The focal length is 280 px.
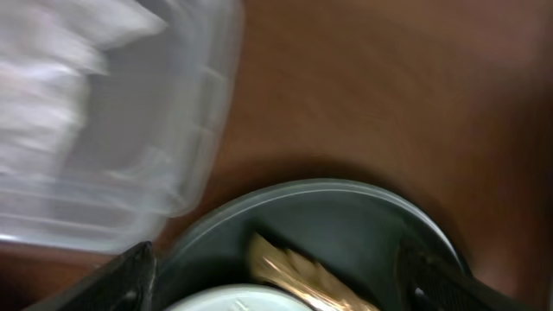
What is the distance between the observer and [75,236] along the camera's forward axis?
0.699 feet

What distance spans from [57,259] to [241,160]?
0.159 metres

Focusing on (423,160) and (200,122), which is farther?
(423,160)

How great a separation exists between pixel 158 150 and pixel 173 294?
0.118 meters

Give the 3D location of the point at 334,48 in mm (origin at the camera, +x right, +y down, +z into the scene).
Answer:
(55, -103, 267)

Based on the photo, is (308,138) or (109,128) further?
(308,138)

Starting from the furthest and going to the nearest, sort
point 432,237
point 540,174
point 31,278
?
1. point 540,174
2. point 432,237
3. point 31,278

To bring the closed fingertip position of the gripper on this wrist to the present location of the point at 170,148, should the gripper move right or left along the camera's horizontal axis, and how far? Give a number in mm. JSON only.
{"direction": "left", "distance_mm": 85}

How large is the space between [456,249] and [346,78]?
0.686 feet

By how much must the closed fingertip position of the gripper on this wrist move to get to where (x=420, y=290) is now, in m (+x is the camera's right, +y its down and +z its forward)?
(0.042, 0.005, -0.015)

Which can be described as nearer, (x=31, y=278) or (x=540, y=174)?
(x=31, y=278)

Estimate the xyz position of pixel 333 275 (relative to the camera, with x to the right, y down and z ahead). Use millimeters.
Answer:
(51, 109, 255)

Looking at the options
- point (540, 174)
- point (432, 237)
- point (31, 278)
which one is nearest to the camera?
point (31, 278)

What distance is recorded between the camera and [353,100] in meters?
0.273

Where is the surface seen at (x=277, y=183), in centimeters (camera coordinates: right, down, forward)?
(0.0, 2.5, 25.3)

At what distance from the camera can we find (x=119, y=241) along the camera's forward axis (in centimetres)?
22.1

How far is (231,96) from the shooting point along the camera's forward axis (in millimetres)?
244

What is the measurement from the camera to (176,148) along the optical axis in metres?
0.226

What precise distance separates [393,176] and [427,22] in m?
0.167

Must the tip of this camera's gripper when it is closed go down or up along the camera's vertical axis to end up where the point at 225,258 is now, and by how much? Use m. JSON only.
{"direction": "down", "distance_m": 0.053}

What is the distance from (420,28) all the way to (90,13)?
0.998 ft

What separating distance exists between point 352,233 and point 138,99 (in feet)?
0.728

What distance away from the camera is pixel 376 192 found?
267mm

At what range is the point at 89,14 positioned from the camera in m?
0.213

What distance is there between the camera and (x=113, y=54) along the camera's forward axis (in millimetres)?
217

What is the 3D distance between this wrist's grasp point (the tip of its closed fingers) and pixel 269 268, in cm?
14.9

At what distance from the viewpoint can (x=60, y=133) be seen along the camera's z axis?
0.199 meters
